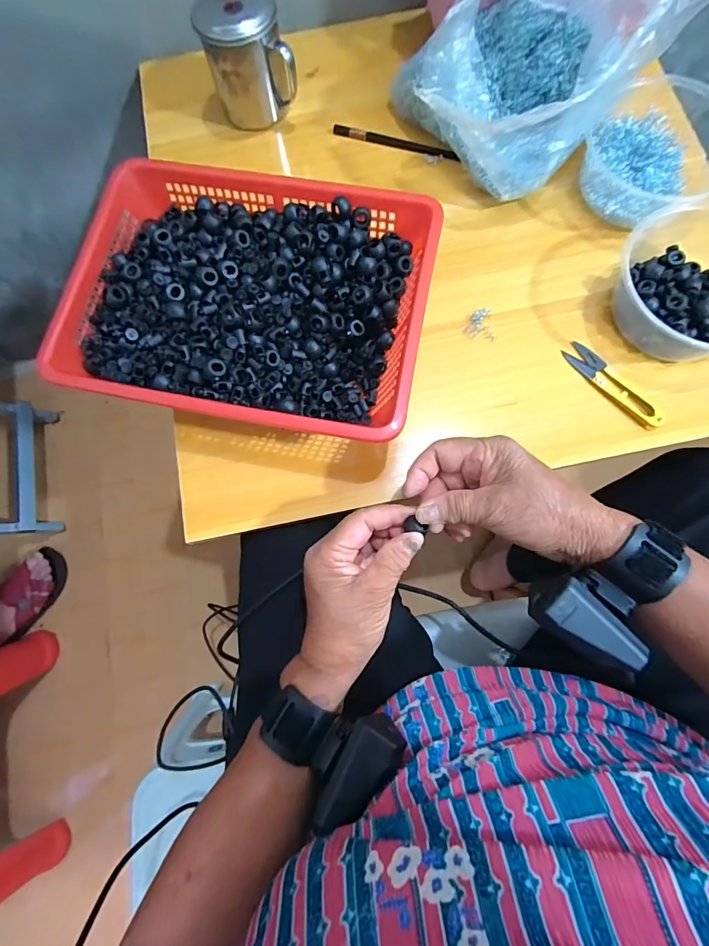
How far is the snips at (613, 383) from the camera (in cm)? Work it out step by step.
Edge pixels: (571, 345), (660, 425)
Real span ~ 11.1 cm
Apparent span = sqrt((660 - 571)**2 + (425 - 345)**2) = 120 px
Focal length ~ 400 px
Depth = focal length * real span / apparent span = 400 * 11.1 / 120 = 37.0 cm
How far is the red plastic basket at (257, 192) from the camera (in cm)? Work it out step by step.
Edge pixels: (73, 265), (423, 329)
Real span ~ 32.6 cm
Apparent span = sqrt((423 - 73)**2 + (329 - 265)**2) = 356 px
Depth = focal length * real span / apparent span = 400 * 32.6 / 356 = 36.6 cm
